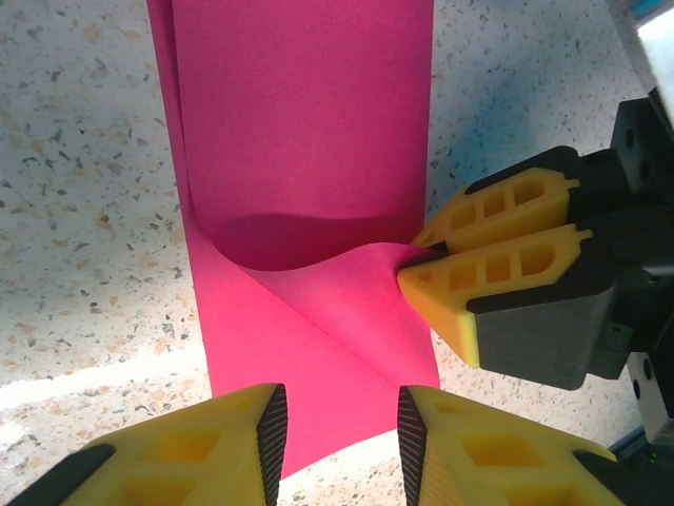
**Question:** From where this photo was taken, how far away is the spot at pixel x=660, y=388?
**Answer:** The spot at pixel x=660, y=388 has a depth from the camera of 119 mm.

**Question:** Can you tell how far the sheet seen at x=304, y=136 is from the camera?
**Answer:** From where the picture was taken, the sheet seen at x=304, y=136 is about 138 mm away.

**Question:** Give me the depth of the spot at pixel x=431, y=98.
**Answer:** In this image, the depth of the spot at pixel x=431, y=98 is roughly 164 mm.

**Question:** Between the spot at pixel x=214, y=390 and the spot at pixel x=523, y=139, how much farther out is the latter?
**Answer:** The additional distance from the camera to the spot at pixel x=523, y=139, beyond the spot at pixel x=214, y=390, is 58 mm.

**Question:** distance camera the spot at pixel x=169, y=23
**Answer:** In camera coordinates, the spot at pixel x=169, y=23 has a depth of 111 mm.

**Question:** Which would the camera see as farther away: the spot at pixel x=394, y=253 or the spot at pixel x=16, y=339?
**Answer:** Checking the spot at pixel x=394, y=253 against the spot at pixel x=16, y=339, the farther from the camera turns out to be the spot at pixel x=394, y=253.

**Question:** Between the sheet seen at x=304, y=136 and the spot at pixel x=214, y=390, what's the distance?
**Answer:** The straight-line distance between the sheet seen at x=304, y=136 and the spot at pixel x=214, y=390 is 92 mm.

